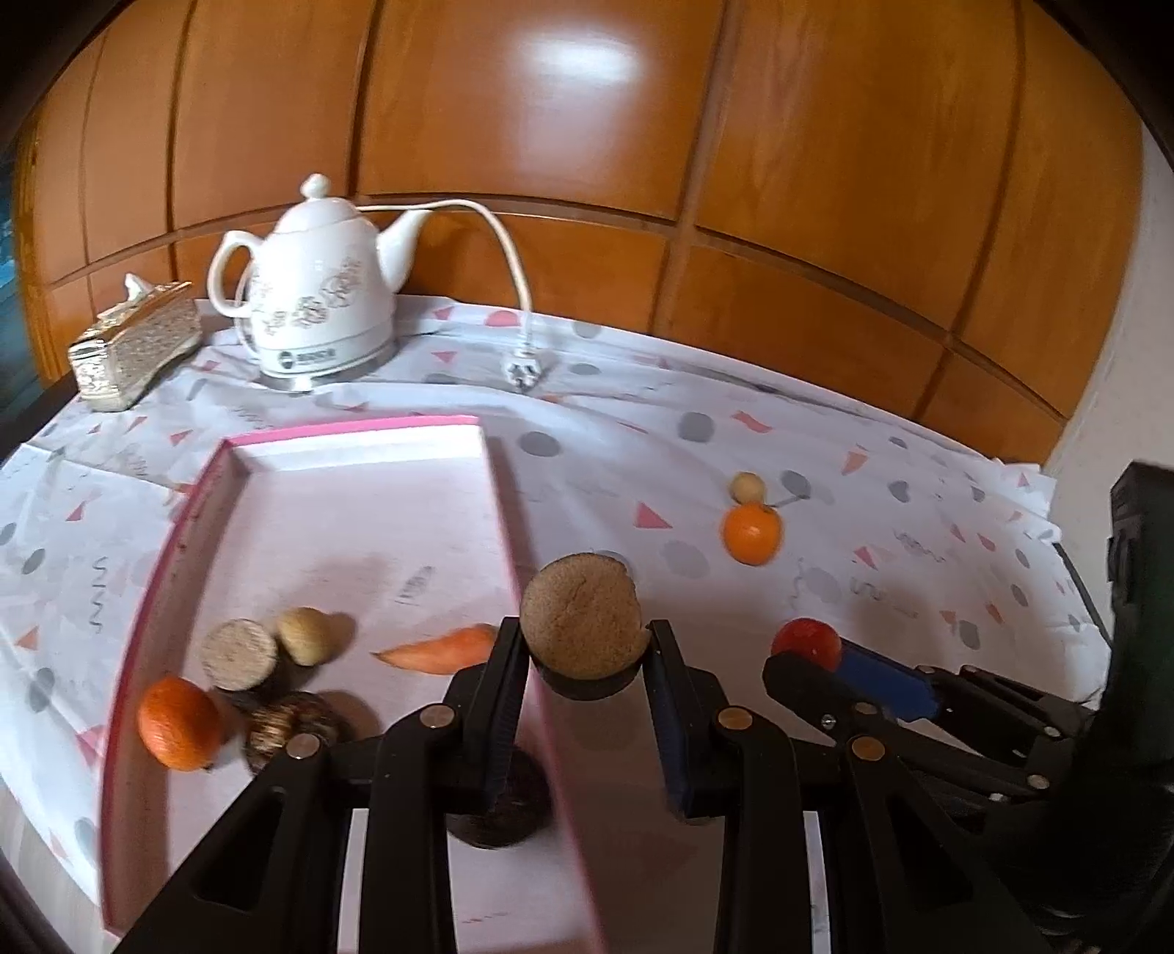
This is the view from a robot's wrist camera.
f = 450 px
If the white kettle is handed over to where the cut brown round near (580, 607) sits, which way does it travel in the image, left or right? -> right
Which half of the picture (right or left) would you mask so that the white kettle disappears? -> left
Suppose both were swapped for identical balls at the same spots. Which ball would appear larger, the cut brown round or the white kettle? -> the cut brown round
Mirror this picture across its vertical midline: is the pink tray near (373, 521) now right or left of centre? -> right
Does the cut brown round miss out on being the less distant of it and the white kettle from the lens? -> no
